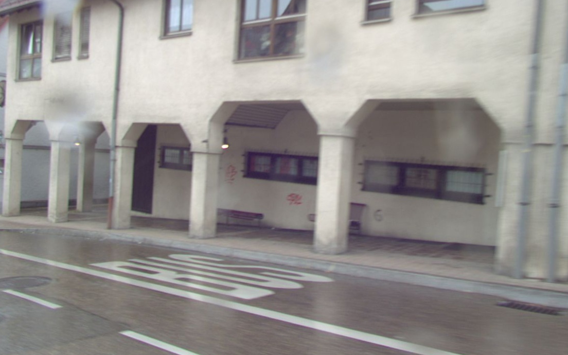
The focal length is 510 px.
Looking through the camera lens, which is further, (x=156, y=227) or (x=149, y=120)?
(x=156, y=227)

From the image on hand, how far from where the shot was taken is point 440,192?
1158cm

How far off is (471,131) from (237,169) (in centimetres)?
688

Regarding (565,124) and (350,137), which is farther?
(350,137)

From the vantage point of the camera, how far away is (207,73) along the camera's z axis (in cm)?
1183

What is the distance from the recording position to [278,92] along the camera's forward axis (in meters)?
10.5

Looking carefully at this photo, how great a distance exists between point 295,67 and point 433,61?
2.87 m

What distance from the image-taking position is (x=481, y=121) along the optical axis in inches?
432

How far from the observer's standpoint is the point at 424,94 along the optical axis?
8.59 metres

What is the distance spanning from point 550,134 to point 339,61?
384 cm

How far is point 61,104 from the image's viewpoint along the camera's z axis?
627 inches

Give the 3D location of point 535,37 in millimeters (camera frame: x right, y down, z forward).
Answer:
(3592, -1951, 7399)

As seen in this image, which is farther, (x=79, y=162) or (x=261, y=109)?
(x=79, y=162)

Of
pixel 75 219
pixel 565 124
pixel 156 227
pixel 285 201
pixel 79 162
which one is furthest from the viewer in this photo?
pixel 79 162

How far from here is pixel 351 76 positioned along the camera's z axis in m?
9.46

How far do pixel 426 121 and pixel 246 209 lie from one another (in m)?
5.90

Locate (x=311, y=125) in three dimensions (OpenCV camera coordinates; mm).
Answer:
(716, -1338, 13695)

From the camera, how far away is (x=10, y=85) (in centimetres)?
1823

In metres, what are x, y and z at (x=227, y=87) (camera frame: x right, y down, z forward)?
(-1.28, -1.95, 11.43)

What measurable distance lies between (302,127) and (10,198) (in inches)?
457

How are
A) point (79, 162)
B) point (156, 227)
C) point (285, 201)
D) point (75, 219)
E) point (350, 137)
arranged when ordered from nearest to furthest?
point (350, 137)
point (285, 201)
point (156, 227)
point (75, 219)
point (79, 162)

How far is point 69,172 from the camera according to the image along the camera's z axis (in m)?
16.6

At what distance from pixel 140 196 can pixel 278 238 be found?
779 cm
